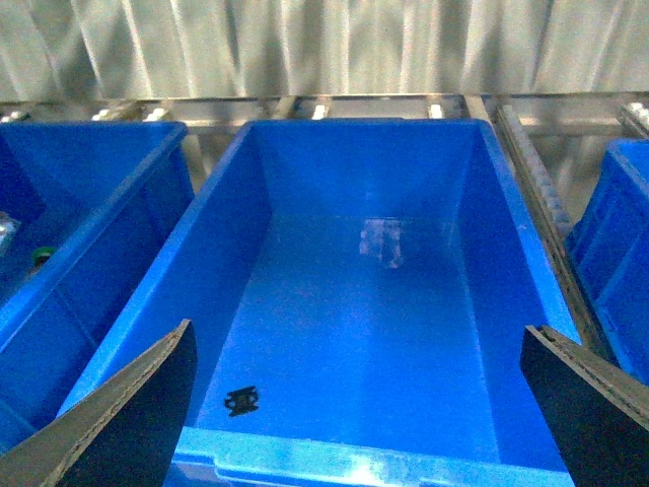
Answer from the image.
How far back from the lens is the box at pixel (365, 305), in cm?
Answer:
56
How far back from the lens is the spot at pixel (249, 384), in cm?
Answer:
46
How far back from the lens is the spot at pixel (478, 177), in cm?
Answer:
58
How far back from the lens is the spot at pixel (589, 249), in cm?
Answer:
53
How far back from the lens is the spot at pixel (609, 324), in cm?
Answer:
47
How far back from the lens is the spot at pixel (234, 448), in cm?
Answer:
24
